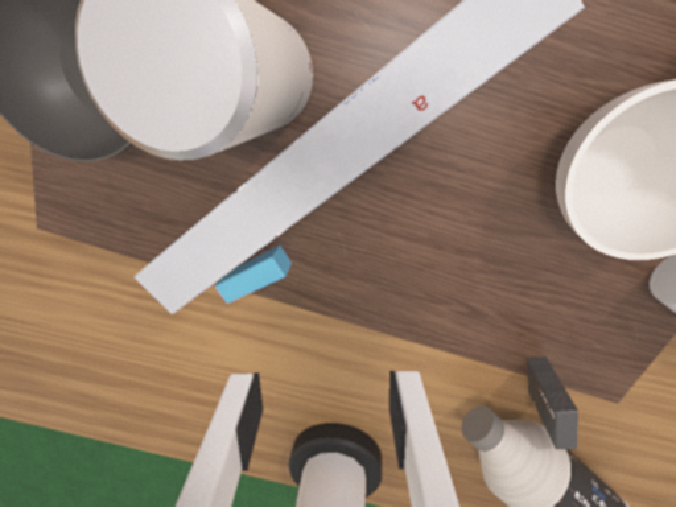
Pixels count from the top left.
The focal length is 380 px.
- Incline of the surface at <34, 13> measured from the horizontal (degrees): 52
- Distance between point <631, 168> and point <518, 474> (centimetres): 22.7
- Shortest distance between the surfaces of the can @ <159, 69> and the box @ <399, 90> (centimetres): 1.4
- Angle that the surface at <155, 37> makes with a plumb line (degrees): 90
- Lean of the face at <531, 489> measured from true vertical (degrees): 58
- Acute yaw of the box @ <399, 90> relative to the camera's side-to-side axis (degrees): 38
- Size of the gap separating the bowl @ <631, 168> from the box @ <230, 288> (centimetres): 18.0
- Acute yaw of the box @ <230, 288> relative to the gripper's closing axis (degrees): 28
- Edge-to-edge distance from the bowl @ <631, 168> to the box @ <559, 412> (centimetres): 10.7
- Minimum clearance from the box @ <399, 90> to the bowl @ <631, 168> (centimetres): 5.5
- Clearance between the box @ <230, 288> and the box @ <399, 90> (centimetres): 1.2
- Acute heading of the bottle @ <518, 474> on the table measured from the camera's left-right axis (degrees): 43
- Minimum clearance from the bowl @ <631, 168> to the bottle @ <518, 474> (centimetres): 14.7
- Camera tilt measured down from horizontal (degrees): 65
